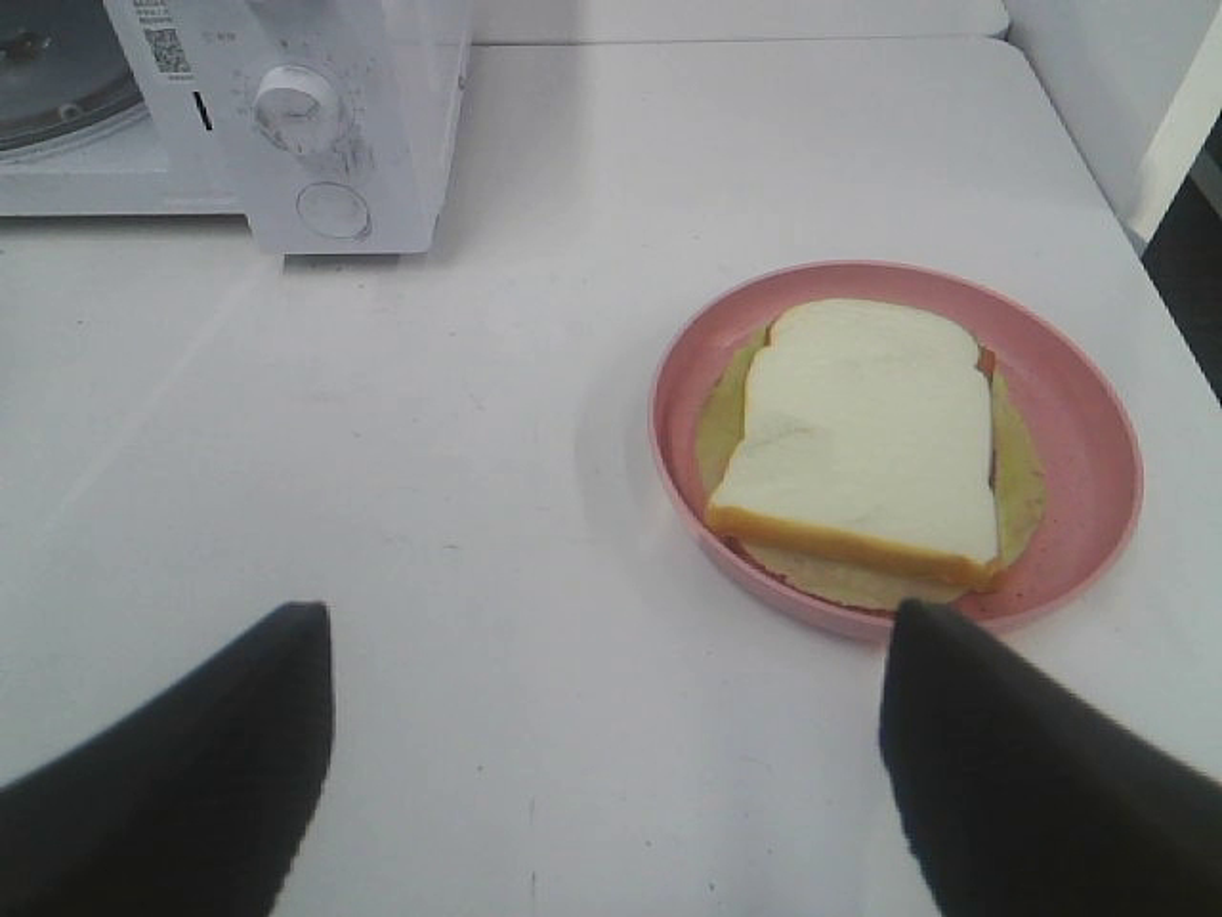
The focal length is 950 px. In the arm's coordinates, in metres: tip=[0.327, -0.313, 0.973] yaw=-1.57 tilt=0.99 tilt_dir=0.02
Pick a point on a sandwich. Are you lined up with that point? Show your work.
Sandwich: pixel (867, 434)
Spot straight below the gripper: below the picture
Error right in the picture ≈ 0.106 m
Error up in the picture ≈ 0.179 m
Picture right, in the arm's axes = (cos(yaw), sin(yaw)) = (cos(-1.57), sin(-1.57)) = (0.001, -1.000)
Picture up, in the arm's axes = (-sin(yaw), cos(yaw)) = (1.000, 0.001)
Move = error right × picture right + error up × picture up = 0.106 × (0.001, -1.000) + 0.179 × (1.000, 0.001) = (0.179, -0.106) m
Goal = tip + move = (0.327, -0.313) + (0.179, -0.106) = (0.506, -0.419) m
Distance to move = √(0.179² + (-0.106)²) = 0.208 m
Lined up (within 0.02 m)? 0.208 ≥ 0.02, so no
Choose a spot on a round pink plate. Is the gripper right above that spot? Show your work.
Round pink plate: pixel (1091, 411)
Spot straight below the gripper: below the picture
Error right in the picture ≈ 0.219 m
Error up in the picture ≈ 0.213 m
Picture right, in the arm's axes = (cos(yaw), sin(yaw)) = (cos(-1.57), sin(-1.57)) = (0.001, -1.000)
Picture up, in the arm's axes = (-sin(yaw), cos(yaw)) = (1.000, 0.001)
Move = error right × picture right + error up × picture up = 0.219 × (0.001, -1.000) + 0.213 × (1.000, 0.001) = (0.213, -0.219) m
Goal = tip + move = (0.327, -0.313) + (0.213, -0.219) = (0.540, -0.532) m
Distance to move = √(0.213² + (-0.219)²) = 0.305 m
Lined up (within 0.02 m)? 0.305 ≥ 0.02, so no
